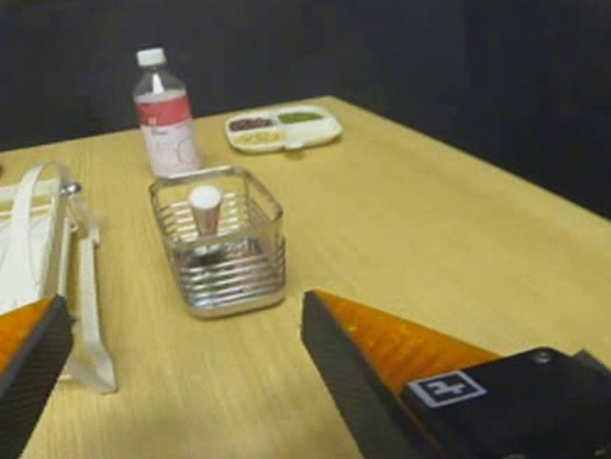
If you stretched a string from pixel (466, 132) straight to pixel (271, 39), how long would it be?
roughly 60.3 centimeters

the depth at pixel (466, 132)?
103.2 centimeters.

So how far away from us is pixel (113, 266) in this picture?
30.8 centimeters from the camera.

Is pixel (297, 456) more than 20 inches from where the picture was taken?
No.

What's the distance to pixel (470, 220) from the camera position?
Somewhere near 39.0 centimeters.

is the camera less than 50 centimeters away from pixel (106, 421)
Yes.

